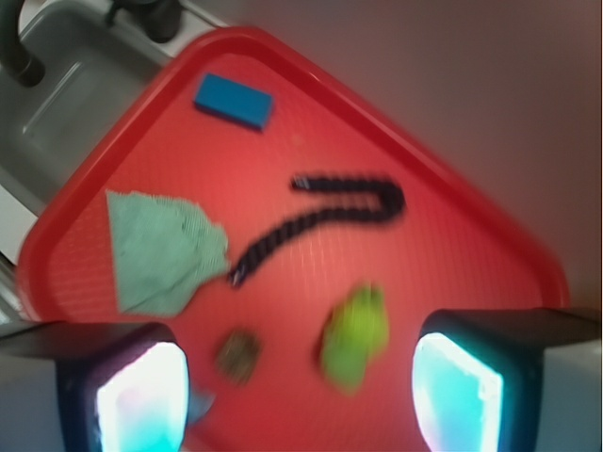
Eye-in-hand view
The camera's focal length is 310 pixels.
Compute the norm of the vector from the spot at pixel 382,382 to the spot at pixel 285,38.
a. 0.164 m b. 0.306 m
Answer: b. 0.306 m
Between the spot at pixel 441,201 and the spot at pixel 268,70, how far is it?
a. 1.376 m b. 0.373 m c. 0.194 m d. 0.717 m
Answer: c. 0.194 m
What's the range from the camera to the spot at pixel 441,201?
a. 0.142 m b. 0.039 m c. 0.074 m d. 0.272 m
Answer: d. 0.272 m
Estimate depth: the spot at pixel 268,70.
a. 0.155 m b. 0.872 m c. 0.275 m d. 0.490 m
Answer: c. 0.275 m
